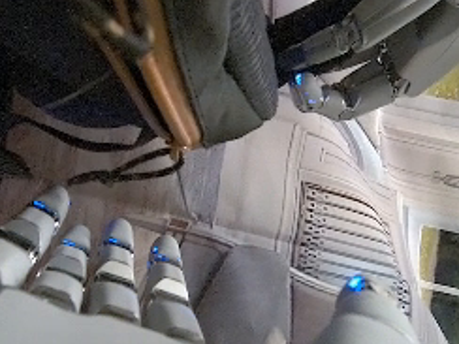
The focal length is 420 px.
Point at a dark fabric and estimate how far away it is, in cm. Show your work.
Location: (245, 307)
Edges: (210, 280), (290, 333)
Span in pixels = √((290 − 210)² + (333 − 280)²) = 96 px
Physical span ≈ 11.7 cm
Distance from the camera = focal length × physical span / span in pixels = 420 × 11.7 / 96 = 51.2 cm
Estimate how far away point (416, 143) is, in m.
0.677
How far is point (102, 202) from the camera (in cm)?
46.2
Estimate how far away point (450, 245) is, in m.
0.672
